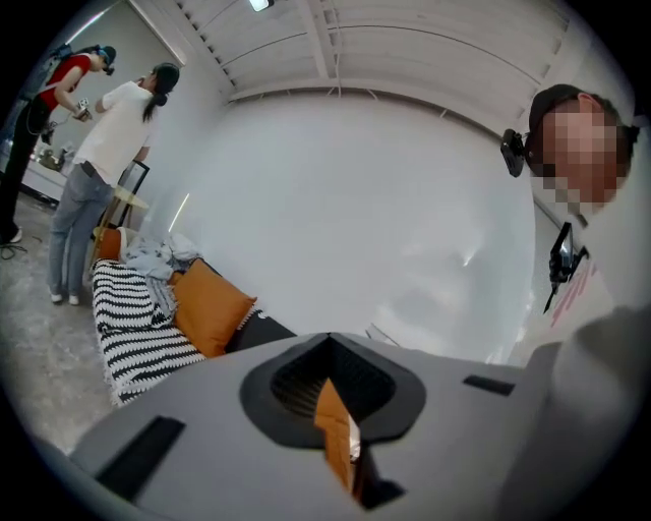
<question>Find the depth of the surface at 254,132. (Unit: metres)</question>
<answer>It's roughly 1.188 metres from the lens.</answer>
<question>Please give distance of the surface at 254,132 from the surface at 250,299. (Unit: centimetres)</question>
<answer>It's about 158.1 centimetres.</answer>
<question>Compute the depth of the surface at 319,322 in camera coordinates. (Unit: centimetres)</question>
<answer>Maybe 73.4 centimetres.</answer>
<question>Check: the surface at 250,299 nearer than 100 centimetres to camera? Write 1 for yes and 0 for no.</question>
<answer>1</answer>
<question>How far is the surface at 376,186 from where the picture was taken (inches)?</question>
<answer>32.1 inches from the camera.</answer>
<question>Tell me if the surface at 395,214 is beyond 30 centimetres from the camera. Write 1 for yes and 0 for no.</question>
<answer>1</answer>
